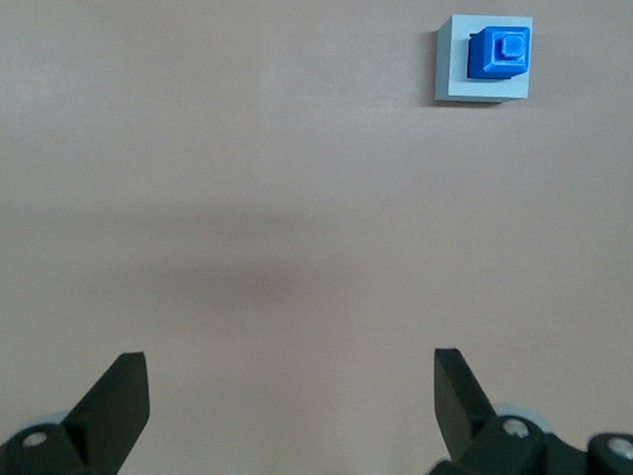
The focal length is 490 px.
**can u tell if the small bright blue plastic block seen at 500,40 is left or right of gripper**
Right.

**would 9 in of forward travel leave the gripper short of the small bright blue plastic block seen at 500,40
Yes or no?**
Yes.

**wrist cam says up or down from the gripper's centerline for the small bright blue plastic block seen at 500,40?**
Up.

